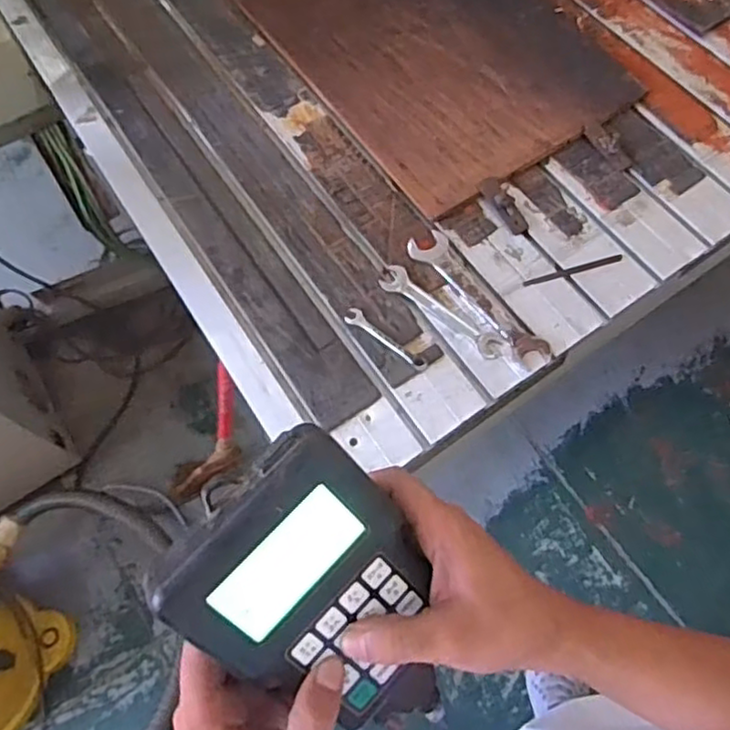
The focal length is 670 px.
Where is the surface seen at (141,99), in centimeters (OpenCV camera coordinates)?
(-36.3, -44.1, 111.3)

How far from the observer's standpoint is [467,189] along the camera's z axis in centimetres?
97.3

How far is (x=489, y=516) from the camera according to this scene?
4.984ft

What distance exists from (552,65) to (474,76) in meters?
0.143

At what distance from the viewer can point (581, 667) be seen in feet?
1.181

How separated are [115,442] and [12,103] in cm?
78.9

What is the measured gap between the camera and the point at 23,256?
1895mm

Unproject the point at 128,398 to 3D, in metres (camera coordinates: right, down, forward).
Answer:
(-0.576, 0.074, 1.742)

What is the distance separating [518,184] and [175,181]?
0.521m

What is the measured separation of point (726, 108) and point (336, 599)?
1036mm

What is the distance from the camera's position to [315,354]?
2.928 ft

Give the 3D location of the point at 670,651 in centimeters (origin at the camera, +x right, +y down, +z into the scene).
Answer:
(17.4, 16.2, 37.6)

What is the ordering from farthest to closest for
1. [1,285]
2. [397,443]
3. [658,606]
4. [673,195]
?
1. [1,285]
2. [658,606]
3. [673,195]
4. [397,443]

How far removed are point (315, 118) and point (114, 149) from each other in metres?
0.318

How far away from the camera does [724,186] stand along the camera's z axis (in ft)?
3.062

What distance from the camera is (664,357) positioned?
159.4 cm

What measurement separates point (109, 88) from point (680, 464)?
1.411 meters

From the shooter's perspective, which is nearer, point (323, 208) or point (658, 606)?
point (323, 208)

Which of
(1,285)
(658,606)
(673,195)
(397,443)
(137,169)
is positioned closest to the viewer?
(397,443)

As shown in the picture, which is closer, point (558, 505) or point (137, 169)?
point (137, 169)

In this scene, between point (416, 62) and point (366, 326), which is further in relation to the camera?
point (416, 62)

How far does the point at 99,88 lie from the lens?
1124 millimetres

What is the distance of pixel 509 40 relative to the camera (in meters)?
1.094
